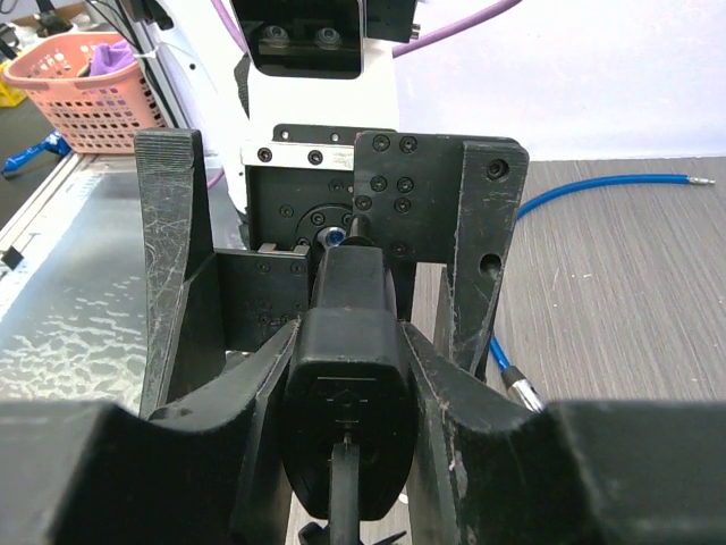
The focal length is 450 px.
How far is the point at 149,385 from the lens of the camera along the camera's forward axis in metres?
0.142

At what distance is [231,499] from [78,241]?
31.36 inches

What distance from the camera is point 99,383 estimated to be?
54.5 cm

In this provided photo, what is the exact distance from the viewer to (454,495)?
0.065 metres

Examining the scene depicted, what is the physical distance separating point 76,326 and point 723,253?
33.73 inches

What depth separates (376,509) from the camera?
3.74 inches

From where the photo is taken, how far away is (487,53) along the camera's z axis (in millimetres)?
654

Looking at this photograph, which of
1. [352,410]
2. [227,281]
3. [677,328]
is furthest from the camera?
[677,328]

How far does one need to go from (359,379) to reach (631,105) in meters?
0.797

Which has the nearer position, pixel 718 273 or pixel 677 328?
pixel 677 328

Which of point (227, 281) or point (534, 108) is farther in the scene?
point (534, 108)

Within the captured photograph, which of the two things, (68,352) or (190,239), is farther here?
(68,352)

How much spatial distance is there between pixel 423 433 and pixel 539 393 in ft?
1.421

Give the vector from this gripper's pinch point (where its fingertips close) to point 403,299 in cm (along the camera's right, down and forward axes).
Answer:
(2.3, -0.8, 4.7)

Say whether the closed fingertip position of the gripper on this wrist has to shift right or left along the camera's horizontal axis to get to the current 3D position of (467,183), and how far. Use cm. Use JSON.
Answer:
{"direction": "right", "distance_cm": 4.0}

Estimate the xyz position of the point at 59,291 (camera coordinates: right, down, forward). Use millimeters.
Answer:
(-442, 20, 655)

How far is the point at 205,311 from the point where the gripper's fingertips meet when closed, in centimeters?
5.9

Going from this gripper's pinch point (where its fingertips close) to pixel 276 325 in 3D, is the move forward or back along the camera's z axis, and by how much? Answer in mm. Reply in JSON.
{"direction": "forward", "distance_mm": 40}

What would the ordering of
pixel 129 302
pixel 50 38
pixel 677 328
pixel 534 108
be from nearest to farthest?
1. pixel 677 328
2. pixel 129 302
3. pixel 534 108
4. pixel 50 38

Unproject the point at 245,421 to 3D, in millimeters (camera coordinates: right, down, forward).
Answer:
(-18, 23, 72)

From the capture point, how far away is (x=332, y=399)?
0.282ft

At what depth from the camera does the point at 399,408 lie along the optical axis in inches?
3.43

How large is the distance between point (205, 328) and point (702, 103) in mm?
831

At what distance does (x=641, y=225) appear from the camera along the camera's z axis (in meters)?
0.603

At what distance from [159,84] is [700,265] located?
0.822 m

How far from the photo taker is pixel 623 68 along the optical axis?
25.62 inches

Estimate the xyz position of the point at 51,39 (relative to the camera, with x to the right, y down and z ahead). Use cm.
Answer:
(-59.0, -46.1, 85.2)
